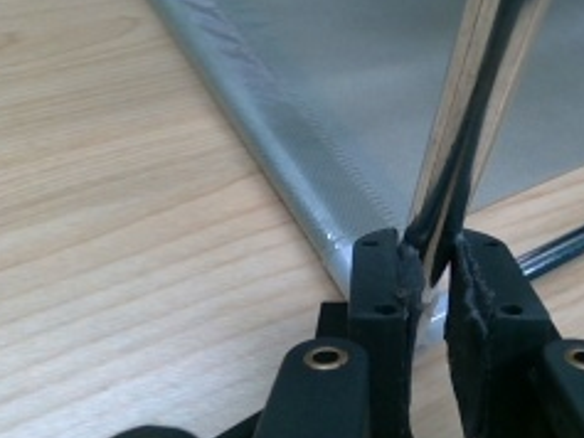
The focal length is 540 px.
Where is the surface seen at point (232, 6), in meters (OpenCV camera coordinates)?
(-0.023, -0.087, 0.227)

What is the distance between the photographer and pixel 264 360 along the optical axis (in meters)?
0.129

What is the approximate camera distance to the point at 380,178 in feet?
0.548

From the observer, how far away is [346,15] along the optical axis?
0.742 ft

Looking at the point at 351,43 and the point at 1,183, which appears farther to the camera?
the point at 351,43

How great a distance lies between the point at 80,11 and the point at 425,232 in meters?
0.187

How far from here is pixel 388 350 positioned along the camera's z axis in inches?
2.96

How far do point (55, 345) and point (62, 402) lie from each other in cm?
1.5

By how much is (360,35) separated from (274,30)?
0.034m

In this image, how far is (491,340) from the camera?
2.82 inches

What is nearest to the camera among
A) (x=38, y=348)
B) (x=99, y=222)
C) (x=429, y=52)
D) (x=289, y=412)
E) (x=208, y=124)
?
(x=289, y=412)

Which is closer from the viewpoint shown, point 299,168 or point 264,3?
point 299,168

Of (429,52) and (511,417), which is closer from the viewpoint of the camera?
(511,417)

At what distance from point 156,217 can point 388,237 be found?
3.17 inches

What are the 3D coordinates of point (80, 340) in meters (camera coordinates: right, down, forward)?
(-0.049, 0.029, 0.133)

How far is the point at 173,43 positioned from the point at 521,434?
0.185 meters

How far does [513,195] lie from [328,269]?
0.068m

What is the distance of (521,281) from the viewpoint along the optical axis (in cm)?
8.0

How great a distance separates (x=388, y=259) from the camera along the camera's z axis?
0.091m

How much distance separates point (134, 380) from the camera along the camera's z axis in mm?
126

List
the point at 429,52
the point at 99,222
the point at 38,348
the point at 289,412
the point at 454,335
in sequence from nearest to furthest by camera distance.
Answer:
the point at 289,412 → the point at 454,335 → the point at 38,348 → the point at 99,222 → the point at 429,52

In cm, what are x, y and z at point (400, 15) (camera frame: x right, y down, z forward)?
(4.7, -8.7, 22.8)

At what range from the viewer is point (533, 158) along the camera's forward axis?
0.174 meters
